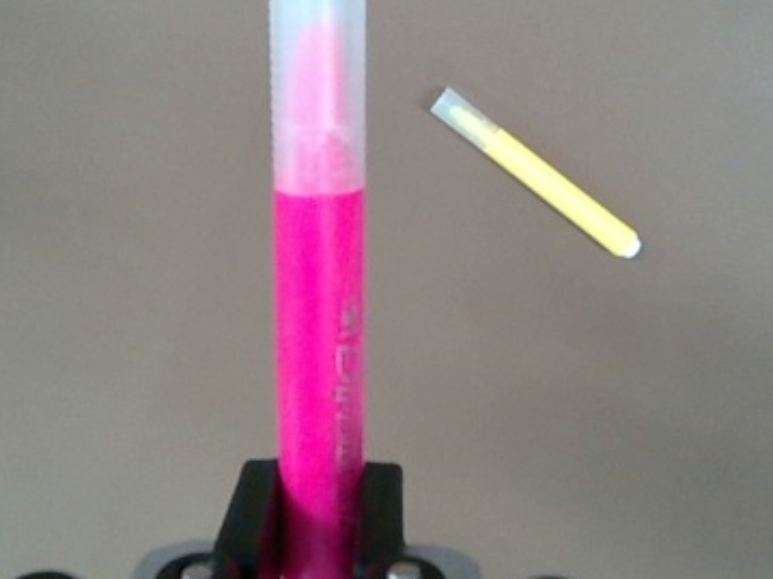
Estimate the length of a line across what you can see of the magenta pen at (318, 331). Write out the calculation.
Actual span ≈ 1.5 cm
Edge pixels: (276, 331), (364, 331)
Span in pixels = 364 - 276 = 88 px
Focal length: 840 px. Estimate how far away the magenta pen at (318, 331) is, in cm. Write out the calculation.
Distance from the camera = focal length * actual span / span in pixels = 840 * 1.5 / 88 = 14.3 cm
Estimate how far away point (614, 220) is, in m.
0.439
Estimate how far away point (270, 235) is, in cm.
46.1
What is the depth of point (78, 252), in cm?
47.3
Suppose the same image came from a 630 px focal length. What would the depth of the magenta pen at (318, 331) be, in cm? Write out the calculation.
Distance from the camera = focal length * actual span / span in pixels = 630 * 1.5 / 88 = 10.7 cm
